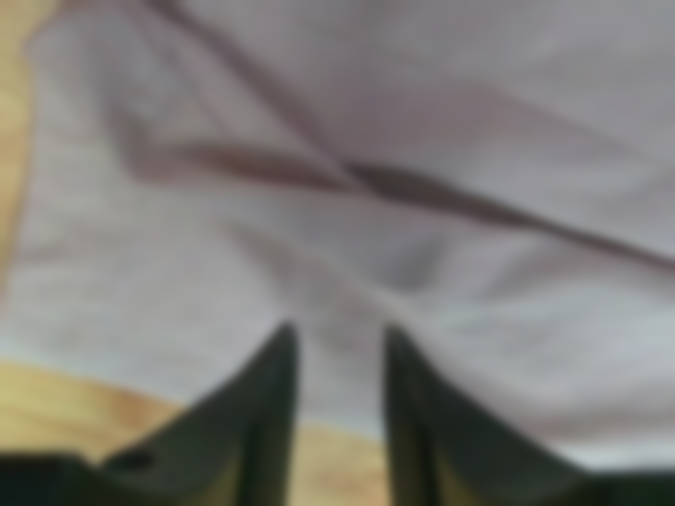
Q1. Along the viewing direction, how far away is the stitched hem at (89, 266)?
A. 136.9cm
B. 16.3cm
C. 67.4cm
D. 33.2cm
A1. B. 16.3cm

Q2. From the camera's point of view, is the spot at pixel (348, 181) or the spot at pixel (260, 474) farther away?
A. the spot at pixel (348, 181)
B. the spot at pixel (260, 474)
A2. A. the spot at pixel (348, 181)

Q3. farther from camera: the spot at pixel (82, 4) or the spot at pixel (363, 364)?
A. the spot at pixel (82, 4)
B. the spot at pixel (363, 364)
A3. B. the spot at pixel (363, 364)

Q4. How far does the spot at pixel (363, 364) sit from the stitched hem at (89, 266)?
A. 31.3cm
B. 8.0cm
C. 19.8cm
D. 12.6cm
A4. B. 8.0cm

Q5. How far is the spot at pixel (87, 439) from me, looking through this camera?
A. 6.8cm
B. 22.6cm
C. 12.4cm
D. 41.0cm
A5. B. 22.6cm

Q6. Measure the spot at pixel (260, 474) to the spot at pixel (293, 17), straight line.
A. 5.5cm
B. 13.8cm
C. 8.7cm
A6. C. 8.7cm

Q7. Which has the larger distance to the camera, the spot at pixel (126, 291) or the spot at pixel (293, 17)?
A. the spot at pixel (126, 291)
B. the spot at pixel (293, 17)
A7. A. the spot at pixel (126, 291)

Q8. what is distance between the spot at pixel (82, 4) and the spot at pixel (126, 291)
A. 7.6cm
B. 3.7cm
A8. A. 7.6cm

